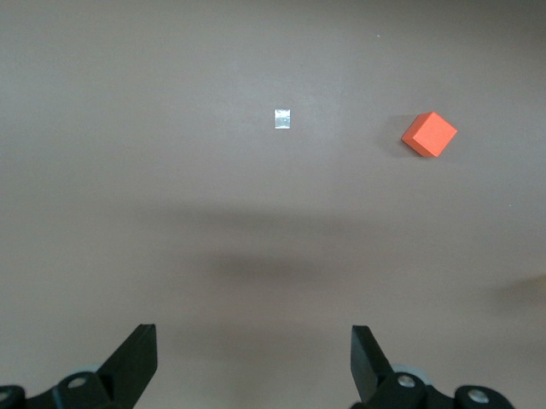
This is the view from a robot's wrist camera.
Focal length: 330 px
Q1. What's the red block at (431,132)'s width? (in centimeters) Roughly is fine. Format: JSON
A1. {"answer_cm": 6}

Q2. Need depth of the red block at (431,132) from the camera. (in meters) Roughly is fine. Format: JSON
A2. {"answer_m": 0.49}

